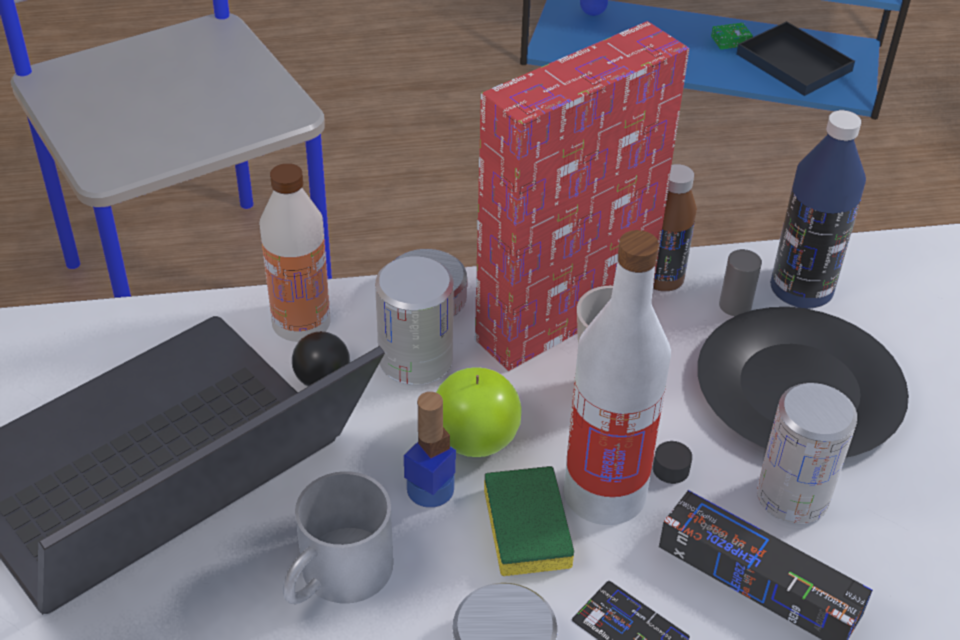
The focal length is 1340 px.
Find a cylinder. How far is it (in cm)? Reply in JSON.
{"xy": [430, 417], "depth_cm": 113.7}
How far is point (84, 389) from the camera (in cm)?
128.6
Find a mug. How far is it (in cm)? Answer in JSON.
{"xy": [342, 522], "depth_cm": 117.9}
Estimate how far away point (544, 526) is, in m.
1.165
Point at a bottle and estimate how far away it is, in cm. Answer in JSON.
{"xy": [676, 230], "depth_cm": 135.9}
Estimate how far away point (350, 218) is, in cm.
282.3
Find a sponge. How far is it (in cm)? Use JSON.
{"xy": [528, 521], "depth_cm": 116.9}
